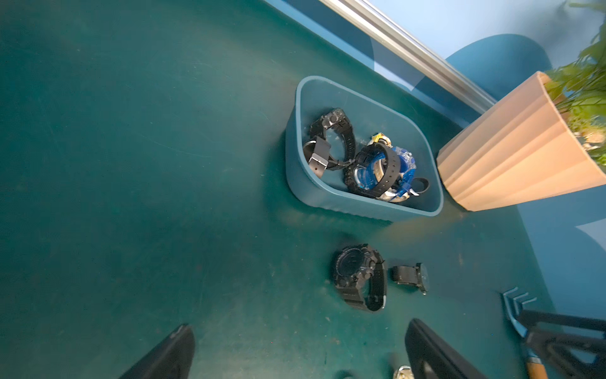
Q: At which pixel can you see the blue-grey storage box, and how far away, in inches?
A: (295, 137), 9 in
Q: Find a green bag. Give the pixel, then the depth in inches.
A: No green bag in view.
